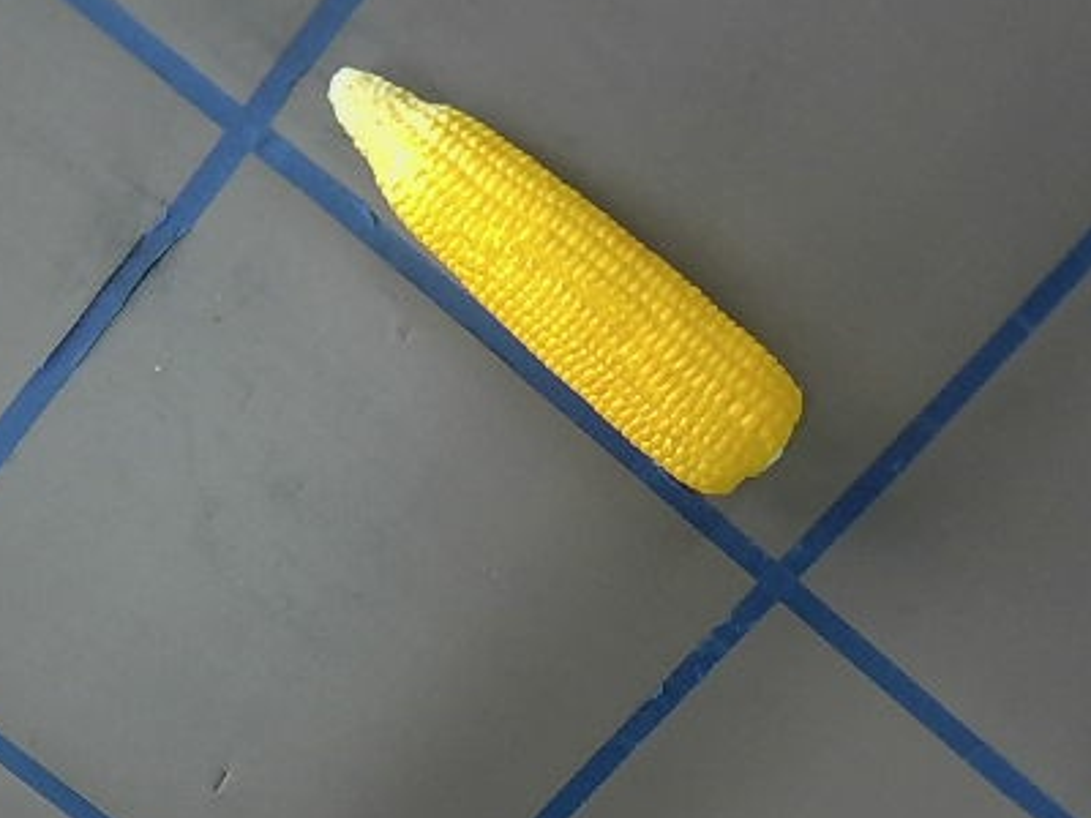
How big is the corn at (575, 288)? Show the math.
True span: about 18.3 cm
Opposite edges: (334, 77), (773, 461)
Apparent span = sqrt((773 - 334)^2 + (461 - 77)^2) = 583 px
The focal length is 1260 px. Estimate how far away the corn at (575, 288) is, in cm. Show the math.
Depth = focal length * true span / apparent span = 1260 * 18.3 / 583 = 39.6 cm
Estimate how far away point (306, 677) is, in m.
0.463
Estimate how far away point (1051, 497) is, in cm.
44.1
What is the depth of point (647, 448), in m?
0.408
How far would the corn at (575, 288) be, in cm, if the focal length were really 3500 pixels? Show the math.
Depth = focal length * true span / apparent span = 3500 * 18.3 / 583 = 109.9 cm
